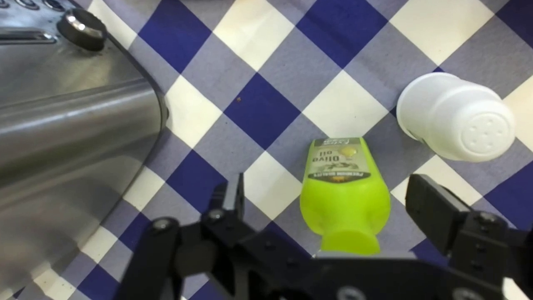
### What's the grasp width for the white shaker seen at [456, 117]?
0.040 m

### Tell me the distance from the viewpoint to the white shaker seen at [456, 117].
0.140 m

